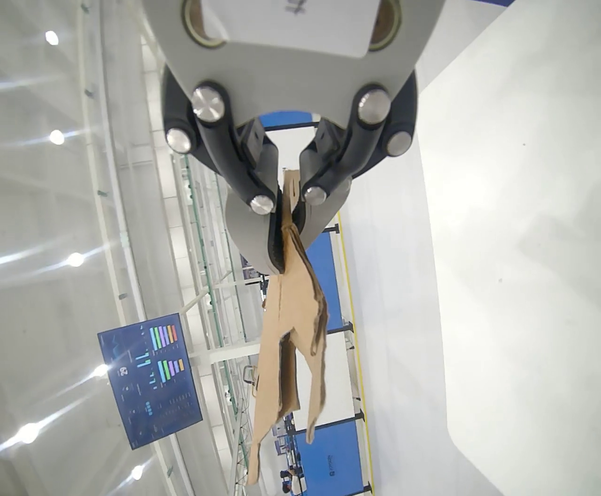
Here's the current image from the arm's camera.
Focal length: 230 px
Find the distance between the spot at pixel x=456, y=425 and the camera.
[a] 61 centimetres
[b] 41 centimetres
[a] 61 centimetres
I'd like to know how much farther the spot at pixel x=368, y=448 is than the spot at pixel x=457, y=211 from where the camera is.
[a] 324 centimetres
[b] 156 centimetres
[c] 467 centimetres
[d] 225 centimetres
[a] 324 centimetres
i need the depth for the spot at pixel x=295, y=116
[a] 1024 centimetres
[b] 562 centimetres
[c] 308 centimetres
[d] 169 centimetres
[c] 308 centimetres
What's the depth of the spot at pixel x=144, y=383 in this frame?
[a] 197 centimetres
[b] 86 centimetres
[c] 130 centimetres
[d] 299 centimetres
[d] 299 centimetres
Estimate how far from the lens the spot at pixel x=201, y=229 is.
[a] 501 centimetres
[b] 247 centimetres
[a] 501 centimetres
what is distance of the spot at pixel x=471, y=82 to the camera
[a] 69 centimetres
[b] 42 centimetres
[b] 42 centimetres
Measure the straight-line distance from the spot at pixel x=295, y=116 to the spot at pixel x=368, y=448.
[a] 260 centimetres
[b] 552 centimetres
[b] 552 centimetres
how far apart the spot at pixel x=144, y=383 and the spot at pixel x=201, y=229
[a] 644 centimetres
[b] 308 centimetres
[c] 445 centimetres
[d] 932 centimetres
[b] 308 centimetres
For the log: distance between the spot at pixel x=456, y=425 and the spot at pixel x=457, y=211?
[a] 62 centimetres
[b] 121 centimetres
[a] 62 centimetres
